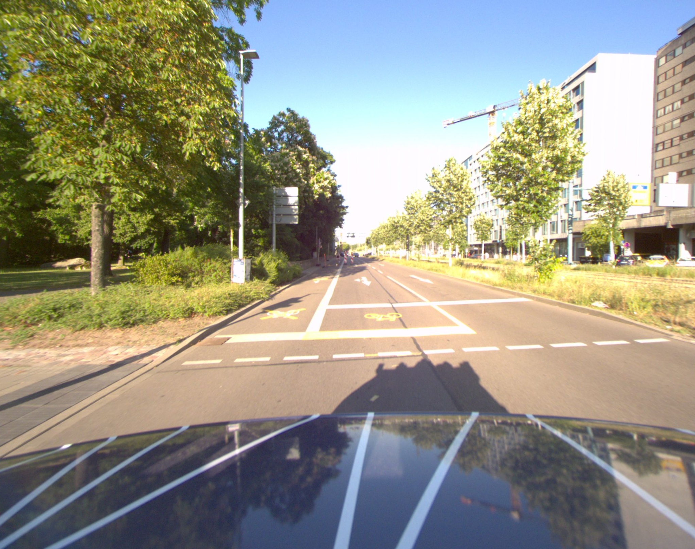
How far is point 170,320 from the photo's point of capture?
6787 mm

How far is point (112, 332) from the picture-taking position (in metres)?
5.98

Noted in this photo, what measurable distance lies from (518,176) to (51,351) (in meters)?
14.1

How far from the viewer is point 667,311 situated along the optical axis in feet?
20.2

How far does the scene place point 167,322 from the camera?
6781 millimetres

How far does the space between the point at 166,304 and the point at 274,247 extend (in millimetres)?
11619

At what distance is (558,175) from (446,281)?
6920 mm

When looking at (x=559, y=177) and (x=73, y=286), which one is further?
(x=73, y=286)

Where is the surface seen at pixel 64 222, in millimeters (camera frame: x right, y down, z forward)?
(-22366, -4203, 26291)

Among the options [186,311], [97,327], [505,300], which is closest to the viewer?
[97,327]

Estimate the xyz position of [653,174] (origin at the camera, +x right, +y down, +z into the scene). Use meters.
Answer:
(50.90, -16.54, 46.43)

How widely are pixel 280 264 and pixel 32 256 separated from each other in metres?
42.6

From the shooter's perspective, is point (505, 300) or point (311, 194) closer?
point (505, 300)

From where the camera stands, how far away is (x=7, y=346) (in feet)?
19.5

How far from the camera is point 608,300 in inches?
276

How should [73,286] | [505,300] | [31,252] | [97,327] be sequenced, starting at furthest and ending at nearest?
[31,252]
[73,286]
[505,300]
[97,327]

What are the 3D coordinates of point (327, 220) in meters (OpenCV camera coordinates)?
(-2.24, -6.55, 37.10)

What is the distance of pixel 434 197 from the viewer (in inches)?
828

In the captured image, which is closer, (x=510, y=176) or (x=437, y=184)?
(x=510, y=176)

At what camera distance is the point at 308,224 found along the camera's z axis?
101ft

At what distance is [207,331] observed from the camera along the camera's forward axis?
6.85m

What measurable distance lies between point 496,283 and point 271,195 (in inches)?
499

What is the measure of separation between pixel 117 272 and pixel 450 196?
2591 cm
